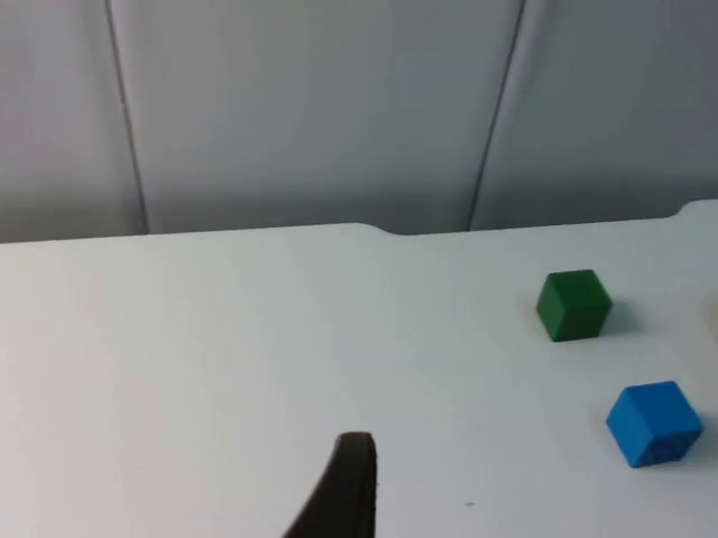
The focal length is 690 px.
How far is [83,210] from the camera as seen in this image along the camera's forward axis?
82.4cm

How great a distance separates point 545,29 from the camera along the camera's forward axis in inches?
28.89

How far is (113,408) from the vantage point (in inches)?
24.05

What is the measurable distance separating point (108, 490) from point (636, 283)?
1.880 ft

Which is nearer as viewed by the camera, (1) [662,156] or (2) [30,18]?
(2) [30,18]

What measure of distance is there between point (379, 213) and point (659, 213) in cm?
39.0

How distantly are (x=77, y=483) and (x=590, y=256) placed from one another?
57.9 centimetres

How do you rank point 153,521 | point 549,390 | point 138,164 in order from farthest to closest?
1. point 138,164
2. point 549,390
3. point 153,521

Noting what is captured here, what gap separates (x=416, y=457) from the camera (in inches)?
23.17

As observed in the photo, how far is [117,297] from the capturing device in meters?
0.71

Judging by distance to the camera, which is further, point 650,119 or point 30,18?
point 650,119

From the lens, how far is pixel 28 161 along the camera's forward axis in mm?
769

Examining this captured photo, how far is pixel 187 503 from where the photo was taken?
0.55m

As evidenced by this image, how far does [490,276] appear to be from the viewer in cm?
76.2

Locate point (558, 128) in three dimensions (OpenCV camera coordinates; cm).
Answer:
(23.2, -18.2, 82.4)

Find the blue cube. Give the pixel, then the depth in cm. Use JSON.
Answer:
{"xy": [653, 421], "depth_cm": 56.9}

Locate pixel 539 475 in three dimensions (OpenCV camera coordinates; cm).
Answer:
(14.8, 16.4, 58.3)

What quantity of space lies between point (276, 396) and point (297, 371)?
34 millimetres
